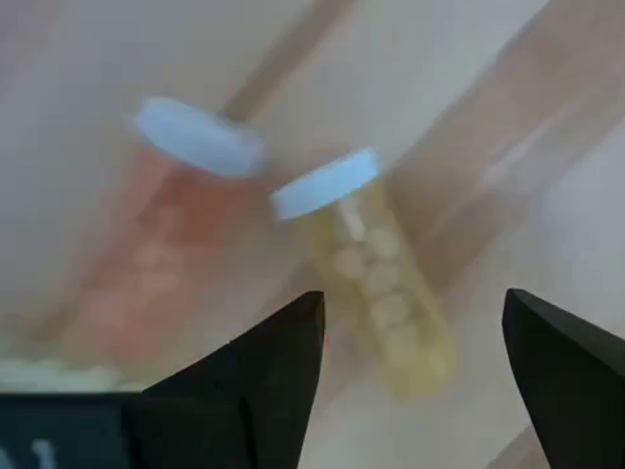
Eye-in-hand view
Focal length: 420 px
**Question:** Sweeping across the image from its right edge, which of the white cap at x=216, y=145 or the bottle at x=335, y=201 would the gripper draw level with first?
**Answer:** The bottle.

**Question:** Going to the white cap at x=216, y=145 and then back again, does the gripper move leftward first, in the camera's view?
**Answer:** Yes.

